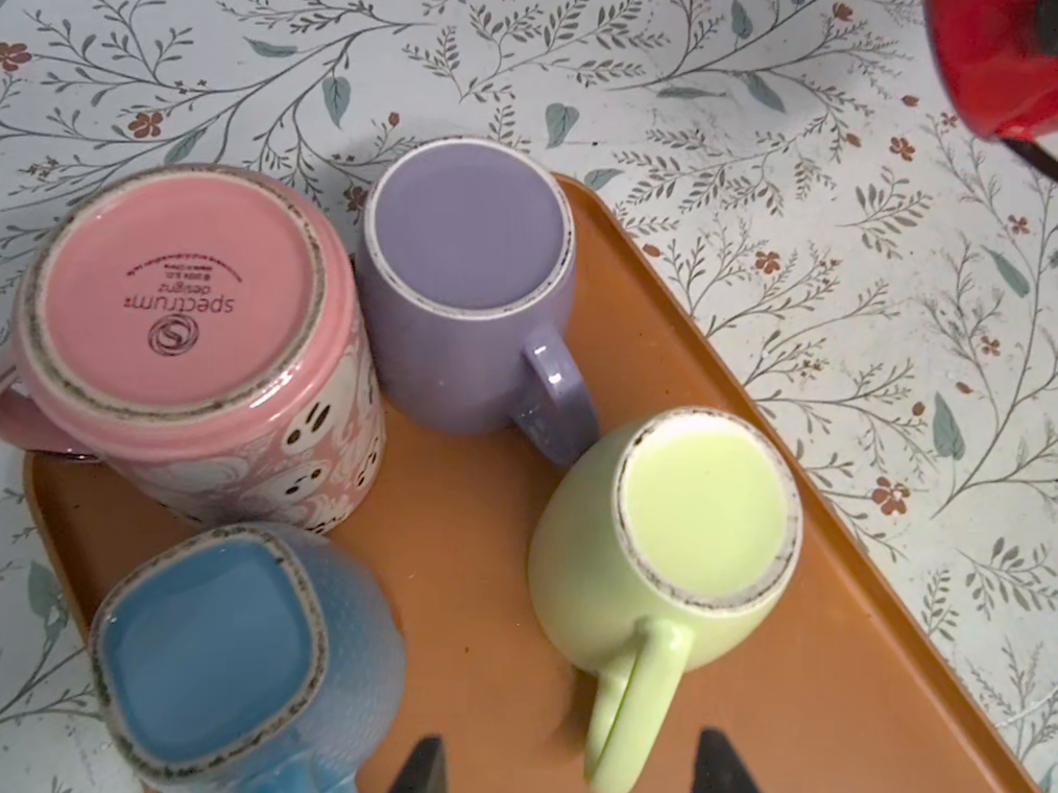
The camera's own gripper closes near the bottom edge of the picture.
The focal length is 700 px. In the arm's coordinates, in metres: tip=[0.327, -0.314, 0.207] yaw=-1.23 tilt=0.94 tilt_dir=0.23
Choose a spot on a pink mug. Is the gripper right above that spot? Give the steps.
Pink mug: at (185, 299)
Spot straight below the gripper: (488, 762)
Offset right in the image ≈ -0.093 m
Offset up in the image ≈ 0.106 m
Image right, in the arm's axes = (cos(yaw), sin(yaw)) = (cos(-1.23), sin(-1.23)) = (0.334, -0.942)
Image up, in the arm's axes = (-sin(yaw), cos(yaw)) = (0.942, 0.334)
Move = offset right × image right + offset up × image up = -0.093 × (0.334, -0.942) + 0.106 × (0.942, 0.334) = (0.069, 0.123) m
Target = tip + move = (0.327, -0.314) + (0.069, 0.123) = (0.396, -0.191) m
Distance to move = √(0.069² + 0.123²) = 0.141 m
Lined up (within 0.02 m)? 0.141 ≥ 0.02, so no
